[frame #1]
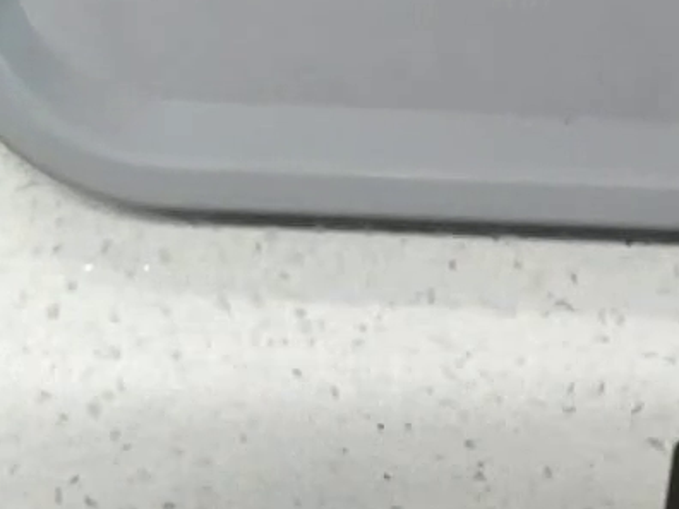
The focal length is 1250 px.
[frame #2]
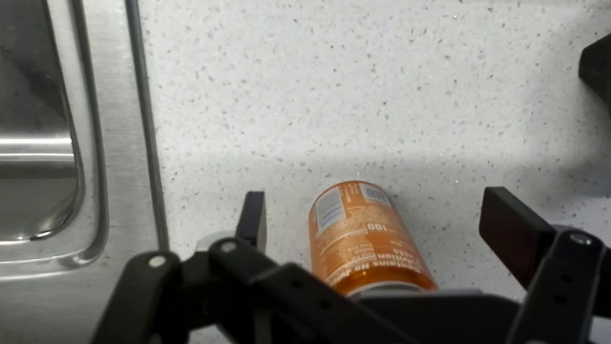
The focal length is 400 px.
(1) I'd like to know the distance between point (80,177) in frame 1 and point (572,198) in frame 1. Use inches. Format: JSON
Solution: {"estimate_in": 4.1}
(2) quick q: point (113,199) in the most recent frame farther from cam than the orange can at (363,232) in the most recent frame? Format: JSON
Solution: {"estimate": true}
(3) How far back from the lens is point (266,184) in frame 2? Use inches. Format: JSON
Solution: {"estimate_in": 9.9}
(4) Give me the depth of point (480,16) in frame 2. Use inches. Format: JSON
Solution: {"estimate_in": 8.6}
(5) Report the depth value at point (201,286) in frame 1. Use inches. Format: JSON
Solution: {"estimate_in": 11.2}
